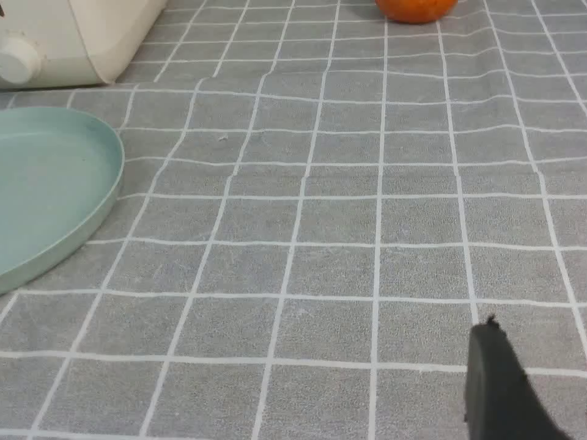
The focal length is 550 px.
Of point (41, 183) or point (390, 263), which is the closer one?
point (390, 263)

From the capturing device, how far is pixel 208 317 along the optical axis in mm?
290

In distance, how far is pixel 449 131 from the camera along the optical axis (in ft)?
1.293

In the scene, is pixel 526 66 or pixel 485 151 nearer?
pixel 485 151

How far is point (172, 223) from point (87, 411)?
0.125 metres

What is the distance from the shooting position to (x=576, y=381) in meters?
0.237

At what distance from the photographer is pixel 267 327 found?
0.279 meters

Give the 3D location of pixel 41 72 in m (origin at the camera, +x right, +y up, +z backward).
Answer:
(-0.198, 0.116, -0.458)

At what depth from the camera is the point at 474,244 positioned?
307 millimetres

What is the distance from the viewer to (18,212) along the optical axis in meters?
0.368

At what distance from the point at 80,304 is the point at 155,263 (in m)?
0.044

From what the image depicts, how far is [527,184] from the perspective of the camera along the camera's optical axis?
0.339m

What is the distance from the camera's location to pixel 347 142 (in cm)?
39.8

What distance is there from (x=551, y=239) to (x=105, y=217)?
265 mm

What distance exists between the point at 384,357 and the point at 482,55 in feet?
1.056

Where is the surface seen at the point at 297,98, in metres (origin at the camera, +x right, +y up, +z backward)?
(0.003, 0.096, -0.443)

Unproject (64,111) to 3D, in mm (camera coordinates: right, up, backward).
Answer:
(-169, 81, -429)

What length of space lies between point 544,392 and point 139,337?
194mm

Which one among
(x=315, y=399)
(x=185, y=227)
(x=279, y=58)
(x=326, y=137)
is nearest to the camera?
(x=315, y=399)

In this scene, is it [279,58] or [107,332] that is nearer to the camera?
[107,332]

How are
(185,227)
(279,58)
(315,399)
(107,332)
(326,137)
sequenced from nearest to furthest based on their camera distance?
(315,399) < (107,332) < (185,227) < (326,137) < (279,58)

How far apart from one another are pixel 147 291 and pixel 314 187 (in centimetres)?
12.2

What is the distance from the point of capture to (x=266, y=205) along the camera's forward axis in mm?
353
